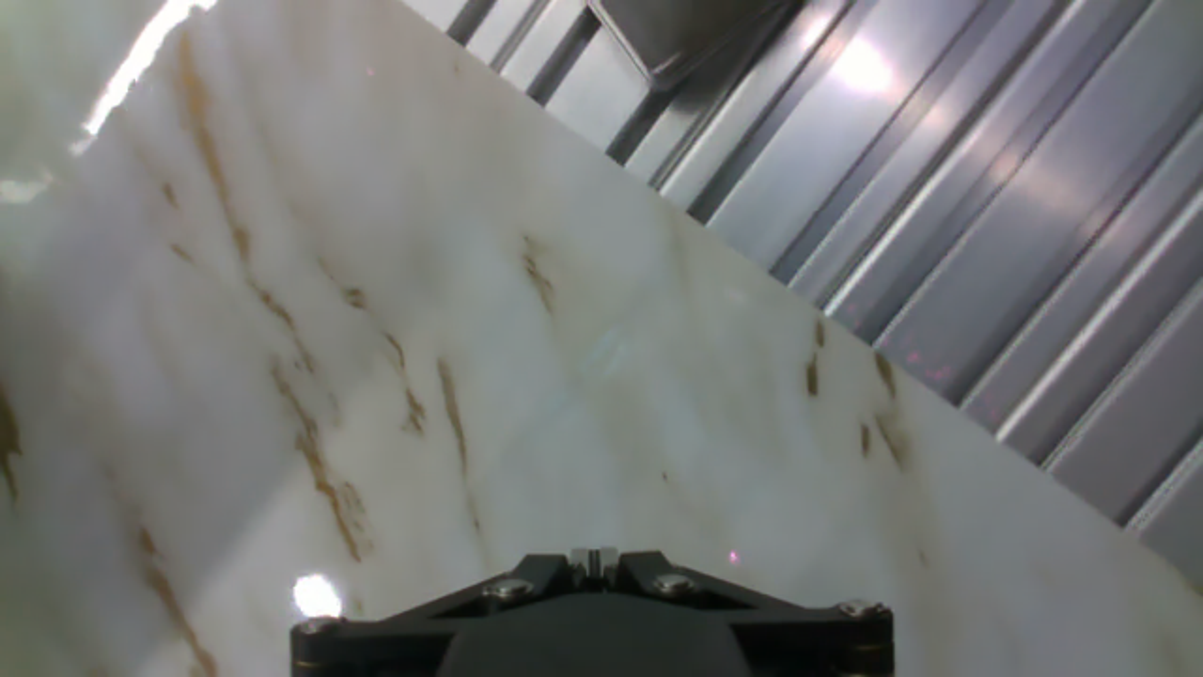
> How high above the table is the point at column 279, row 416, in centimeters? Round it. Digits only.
0
